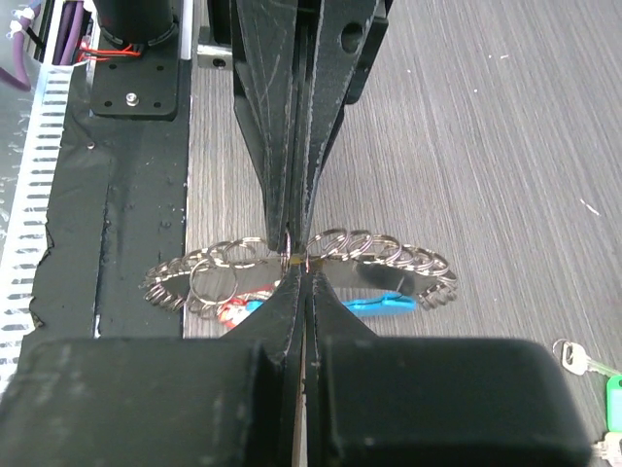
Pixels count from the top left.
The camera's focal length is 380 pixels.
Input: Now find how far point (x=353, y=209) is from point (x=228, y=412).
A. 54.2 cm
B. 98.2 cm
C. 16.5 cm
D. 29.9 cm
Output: D
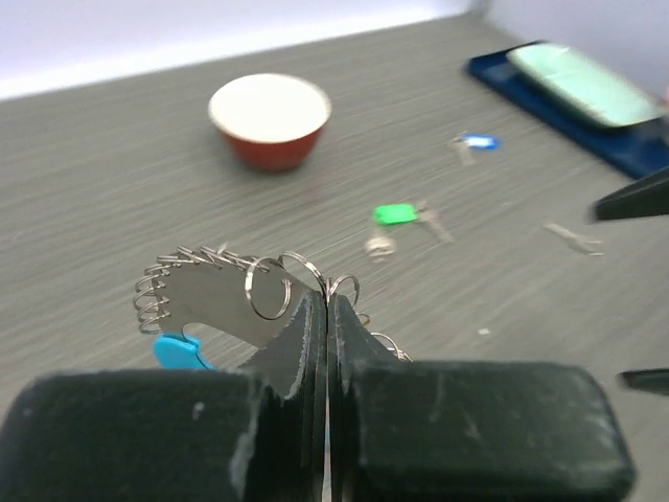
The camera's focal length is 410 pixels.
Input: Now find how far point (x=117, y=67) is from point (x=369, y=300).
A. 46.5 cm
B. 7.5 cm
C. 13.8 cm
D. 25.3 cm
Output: A
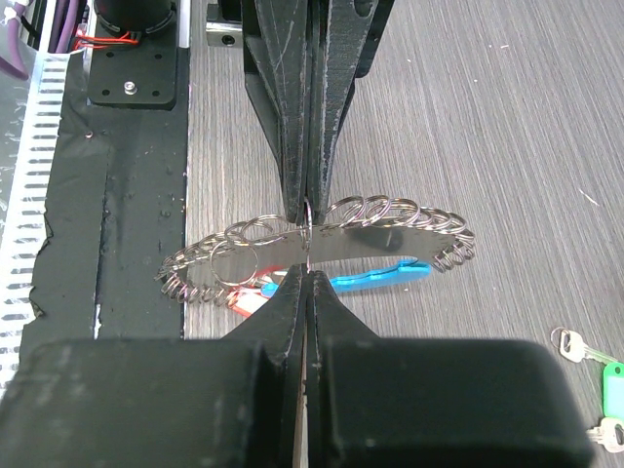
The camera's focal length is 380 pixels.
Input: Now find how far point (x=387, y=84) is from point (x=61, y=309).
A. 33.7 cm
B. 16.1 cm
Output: A
